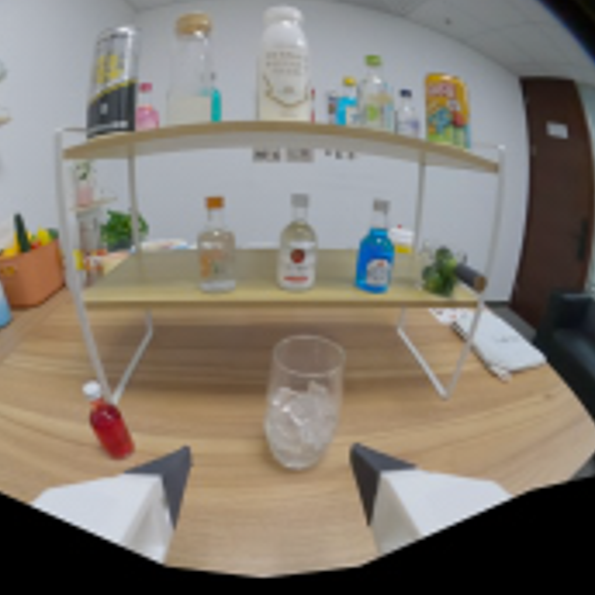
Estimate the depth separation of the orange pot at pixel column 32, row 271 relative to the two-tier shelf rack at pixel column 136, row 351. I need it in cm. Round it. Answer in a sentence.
The orange pot at pixel column 32, row 271 is farther by 7 cm.
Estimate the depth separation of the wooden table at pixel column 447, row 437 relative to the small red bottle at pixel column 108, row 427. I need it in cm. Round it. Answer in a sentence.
The wooden table at pixel column 447, row 437 is farther by 9 cm.
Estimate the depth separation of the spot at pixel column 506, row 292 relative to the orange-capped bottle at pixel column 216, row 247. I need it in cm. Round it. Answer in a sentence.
The spot at pixel column 506, row 292 is farther by 229 cm.
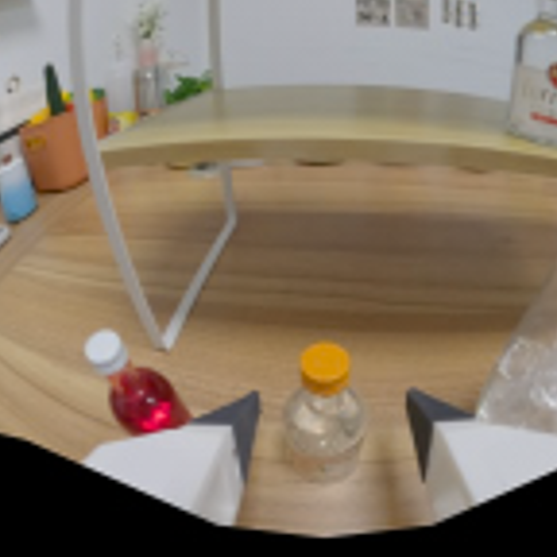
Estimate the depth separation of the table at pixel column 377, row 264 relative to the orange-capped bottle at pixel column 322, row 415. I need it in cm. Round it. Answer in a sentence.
The table at pixel column 377, row 264 is farther by 19 cm.
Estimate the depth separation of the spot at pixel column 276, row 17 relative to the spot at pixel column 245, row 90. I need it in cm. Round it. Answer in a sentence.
The spot at pixel column 276, row 17 is farther by 117 cm.
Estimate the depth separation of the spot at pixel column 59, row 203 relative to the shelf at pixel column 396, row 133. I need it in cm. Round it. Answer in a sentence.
The spot at pixel column 59, row 203 is farther by 39 cm.
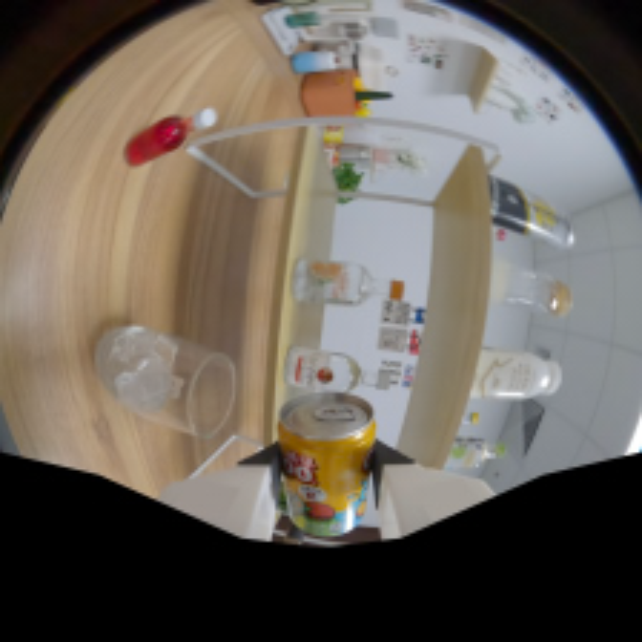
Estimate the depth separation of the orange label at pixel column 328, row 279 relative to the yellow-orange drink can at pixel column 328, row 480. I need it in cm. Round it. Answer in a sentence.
The orange label at pixel column 328, row 279 is farther by 11 cm.
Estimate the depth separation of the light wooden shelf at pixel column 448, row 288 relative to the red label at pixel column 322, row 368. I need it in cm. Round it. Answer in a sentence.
The light wooden shelf at pixel column 448, row 288 is farther by 4 cm.
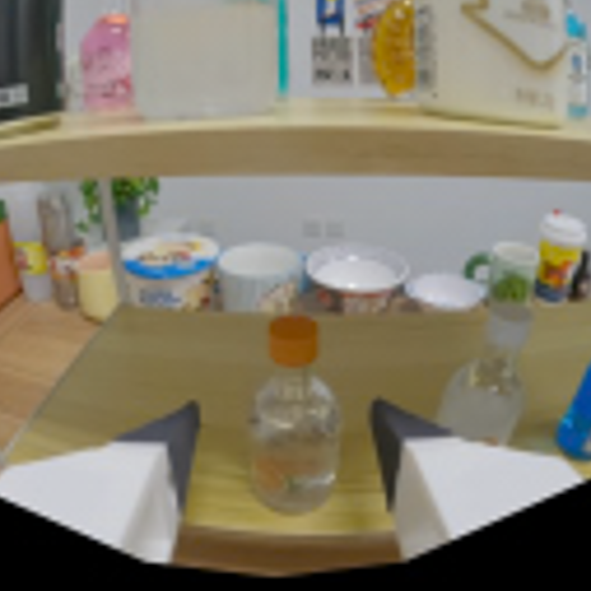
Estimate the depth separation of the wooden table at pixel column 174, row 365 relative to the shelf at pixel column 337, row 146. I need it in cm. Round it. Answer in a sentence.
The wooden table at pixel column 174, row 365 is farther by 19 cm.
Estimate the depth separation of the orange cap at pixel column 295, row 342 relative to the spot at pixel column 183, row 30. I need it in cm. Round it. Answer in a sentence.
The orange cap at pixel column 295, row 342 is farther by 5 cm.
